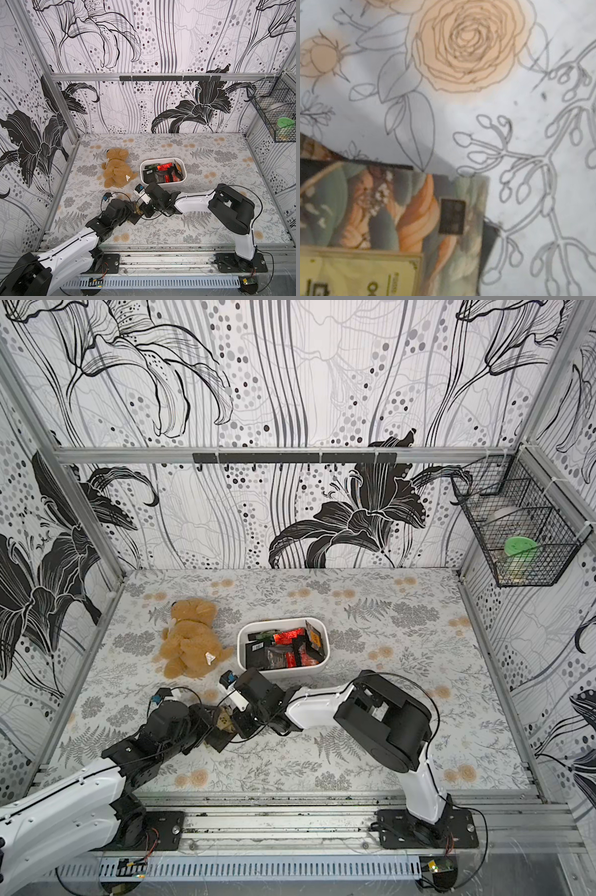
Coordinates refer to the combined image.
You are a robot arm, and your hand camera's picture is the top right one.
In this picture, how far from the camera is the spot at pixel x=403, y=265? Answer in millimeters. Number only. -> 92
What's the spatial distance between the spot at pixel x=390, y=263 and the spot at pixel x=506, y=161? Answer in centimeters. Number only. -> 4.3
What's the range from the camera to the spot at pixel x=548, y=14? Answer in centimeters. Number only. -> 11.6
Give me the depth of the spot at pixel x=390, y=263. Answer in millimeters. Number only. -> 91
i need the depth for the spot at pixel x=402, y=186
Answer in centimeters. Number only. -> 9.6
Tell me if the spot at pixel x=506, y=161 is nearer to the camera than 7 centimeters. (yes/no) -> no
